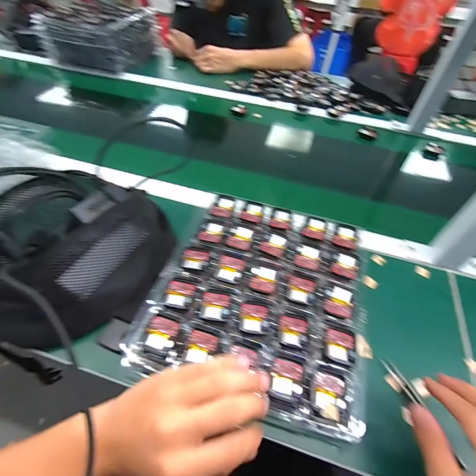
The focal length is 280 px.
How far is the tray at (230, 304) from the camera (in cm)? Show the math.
Opposite edges: (119, 346), (364, 408)
Real size ≈ 33.6 cm
Size in the image = √((364 - 119)² + (408 - 346)²) = 253 px
Depth = focal length × real size / size in the image = 280 × 33.6 / 253 = 37.2 cm
